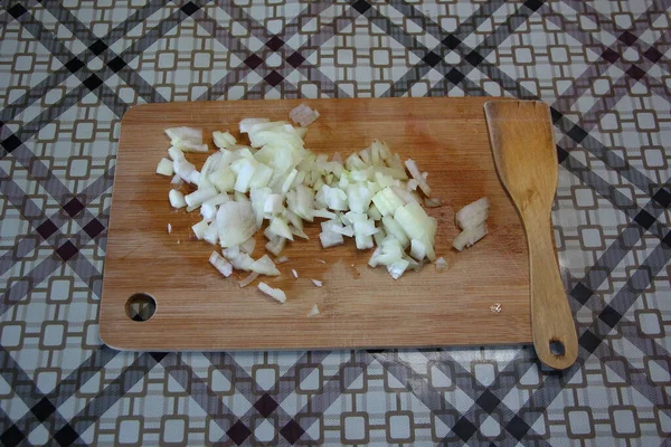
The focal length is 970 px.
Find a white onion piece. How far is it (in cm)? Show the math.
Pixel: (235, 222)
Endpoints: (229, 246), (239, 202)
Span in pixels = √((239 - 229)² + (246 - 202)²) = 45 px
Real span ≈ 3.3 cm
Distance = focal length × real span / span in pixels = 970 × 3.3 / 45 = 71.1 cm
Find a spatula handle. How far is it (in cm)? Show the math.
Pixel: (549, 300)
Endpoints: (536, 215), (560, 369)
Span in pixels = √((560 - 536)² + (369 - 215)²) = 156 px
Real span ≈ 11.3 cm
Distance = focal length × real span / span in pixels = 970 × 11.3 / 156 = 70.3 cm
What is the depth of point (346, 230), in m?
0.71
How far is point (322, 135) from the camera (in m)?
0.76
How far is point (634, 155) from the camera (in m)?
0.79
